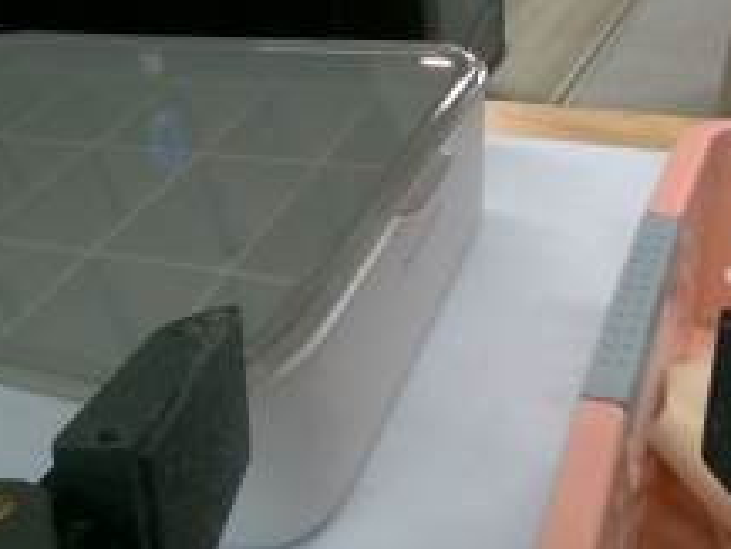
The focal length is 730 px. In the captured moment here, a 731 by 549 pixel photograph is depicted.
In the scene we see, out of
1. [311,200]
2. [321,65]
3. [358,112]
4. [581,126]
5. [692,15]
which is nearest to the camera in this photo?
[311,200]

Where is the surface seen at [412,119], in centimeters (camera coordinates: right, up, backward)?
(2.2, 6.9, -33.0)

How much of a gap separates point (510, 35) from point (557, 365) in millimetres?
2263

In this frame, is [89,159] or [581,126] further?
[581,126]

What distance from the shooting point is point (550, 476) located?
0.24m

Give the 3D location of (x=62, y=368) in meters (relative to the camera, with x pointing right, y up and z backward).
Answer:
(-0.084, -0.027, -0.209)

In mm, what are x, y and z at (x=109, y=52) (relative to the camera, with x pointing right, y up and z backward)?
(-145, 126, -435)

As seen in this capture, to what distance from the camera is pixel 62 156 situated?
0.37 m

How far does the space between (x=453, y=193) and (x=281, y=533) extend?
0.15 metres

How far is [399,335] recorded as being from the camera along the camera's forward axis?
266mm

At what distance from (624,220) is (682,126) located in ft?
0.48

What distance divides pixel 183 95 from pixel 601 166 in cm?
22.6

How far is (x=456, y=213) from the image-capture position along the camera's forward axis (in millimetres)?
316

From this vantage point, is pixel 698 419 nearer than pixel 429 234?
Yes

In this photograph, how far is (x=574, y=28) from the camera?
2.35 m

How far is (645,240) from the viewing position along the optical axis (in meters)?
0.20

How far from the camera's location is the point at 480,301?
0.32 meters

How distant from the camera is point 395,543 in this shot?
9.09 inches

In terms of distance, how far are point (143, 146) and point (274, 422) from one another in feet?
0.69

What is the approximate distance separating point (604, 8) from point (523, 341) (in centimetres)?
248.1

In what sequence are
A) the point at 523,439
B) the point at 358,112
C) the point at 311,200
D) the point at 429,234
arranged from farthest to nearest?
the point at 358,112 > the point at 311,200 > the point at 429,234 > the point at 523,439

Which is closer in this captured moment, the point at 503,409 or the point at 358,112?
the point at 503,409

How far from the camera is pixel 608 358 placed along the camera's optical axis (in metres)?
0.17
